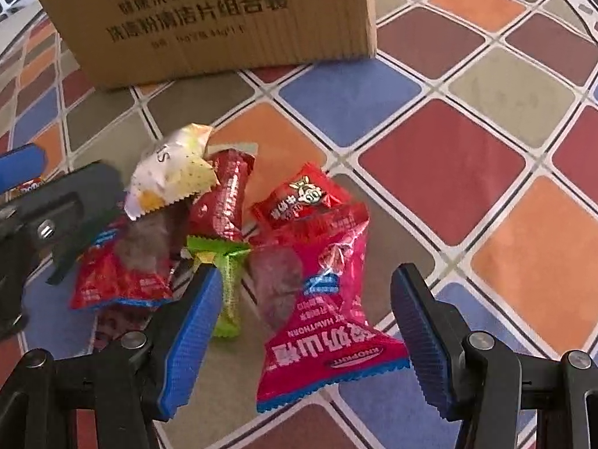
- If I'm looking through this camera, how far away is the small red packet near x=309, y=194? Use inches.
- around 6.3 inches
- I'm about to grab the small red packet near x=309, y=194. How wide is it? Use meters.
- around 0.019 meters
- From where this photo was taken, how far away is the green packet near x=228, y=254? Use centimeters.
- around 15.0 centimeters
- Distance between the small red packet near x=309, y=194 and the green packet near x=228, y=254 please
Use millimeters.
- around 44 millimeters
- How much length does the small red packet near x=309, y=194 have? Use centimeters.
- around 4.0 centimeters
